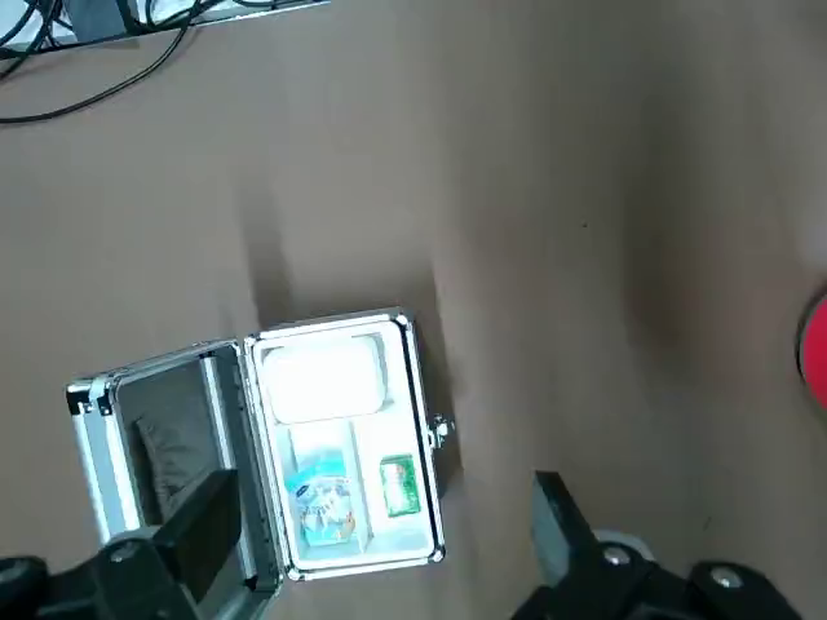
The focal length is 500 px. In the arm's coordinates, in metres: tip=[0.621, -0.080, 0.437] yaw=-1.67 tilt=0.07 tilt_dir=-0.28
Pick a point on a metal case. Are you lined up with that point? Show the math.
Metal case: at (234, 386)
Going straight down, the gripper lands at: (408, 350)
Gap right in the image ~ -0.167 m
Gap up in the image ~ -0.035 m
Image right, in the arm's axes = (cos(yaw), sin(yaw)) = (cos(-1.67), sin(-1.67)) = (-0.099, -0.995)
Image up, in the arm's axes = (-sin(yaw), cos(yaw)) = (0.995, -0.099)
Move = gap right * image right + gap up * image up = -0.167 * (-0.099, -0.995) + (-0.035) * (0.995, -0.099) = (-0.018, 0.170) m
Target = tip + move = (0.621, -0.080) + (-0.018, 0.170) = (0.603, 0.090) m
Length of the move = sqrt((-0.018)**2 + 0.170**2) = 0.171 m
Lined up (within 0.02 m)? 0.171 >= 0.02, so no
